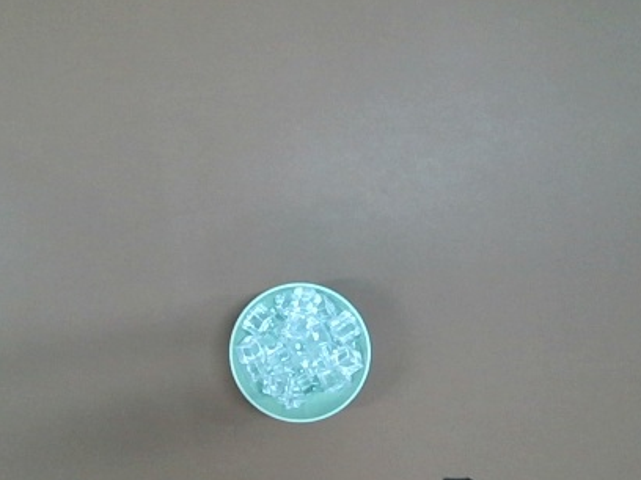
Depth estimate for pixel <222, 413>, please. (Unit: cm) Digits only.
62.6
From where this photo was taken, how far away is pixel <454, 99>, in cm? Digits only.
62.6
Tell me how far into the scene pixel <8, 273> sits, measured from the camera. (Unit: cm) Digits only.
62.3
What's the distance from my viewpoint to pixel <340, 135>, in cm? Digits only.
62.5
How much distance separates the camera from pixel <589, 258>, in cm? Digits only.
62.8
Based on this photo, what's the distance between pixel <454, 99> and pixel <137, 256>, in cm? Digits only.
36.2
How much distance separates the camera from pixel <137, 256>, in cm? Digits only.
62.4
